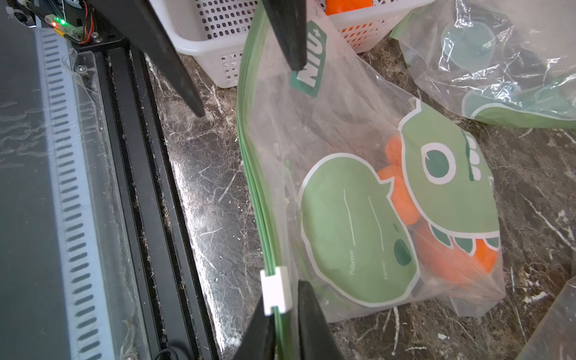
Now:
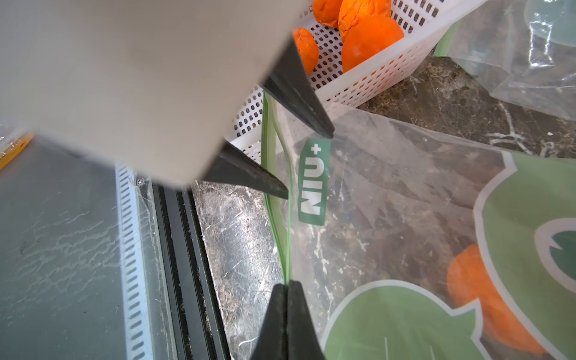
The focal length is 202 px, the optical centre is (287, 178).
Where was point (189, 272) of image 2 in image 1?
[147, 172]
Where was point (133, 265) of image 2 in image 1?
[68, 158]
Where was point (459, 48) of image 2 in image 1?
[404, 39]
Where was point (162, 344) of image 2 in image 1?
[111, 235]
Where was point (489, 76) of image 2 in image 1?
[417, 66]
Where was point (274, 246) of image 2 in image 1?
[241, 157]
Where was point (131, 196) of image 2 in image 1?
[65, 82]
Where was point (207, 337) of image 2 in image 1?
[165, 229]
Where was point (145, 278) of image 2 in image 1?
[88, 172]
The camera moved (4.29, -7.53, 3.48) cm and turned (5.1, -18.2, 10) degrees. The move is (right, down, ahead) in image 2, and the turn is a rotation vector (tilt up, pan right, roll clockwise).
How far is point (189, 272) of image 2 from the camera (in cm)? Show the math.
Match in image 1: (147, 172)
Lens distortion: small, but non-square pixels can throw off triangulation
Depth by eye ≈ 26.9 cm
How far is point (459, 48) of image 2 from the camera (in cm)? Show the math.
Match in image 1: (404, 39)
Lens distortion: small, but non-square pixels can throw off triangulation
Depth by eye ≈ 21.9 cm
